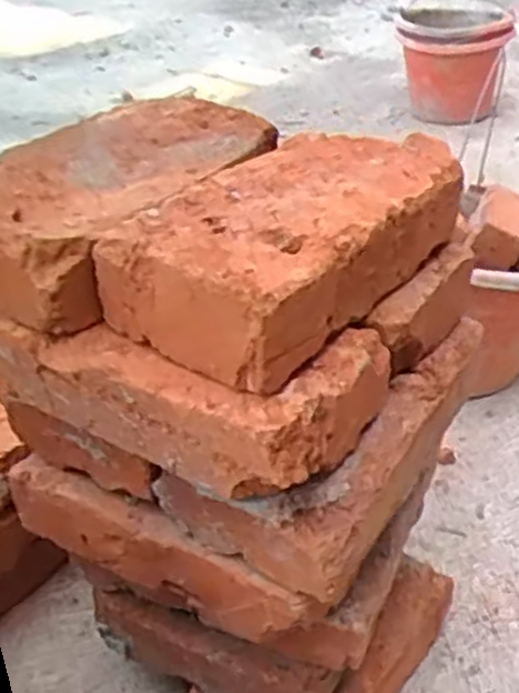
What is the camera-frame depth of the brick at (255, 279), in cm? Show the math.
Opposite edges: (116, 331), (448, 147)
Physical size across the view ≈ 20.1 cm
Apparent size = √((448 - 116)² + (331 - 147)²) = 380 px
Focal length ≈ 810 px
Distance from the camera = focal length × physical size / apparent size = 810 × 20.1 / 380 = 42.8 cm
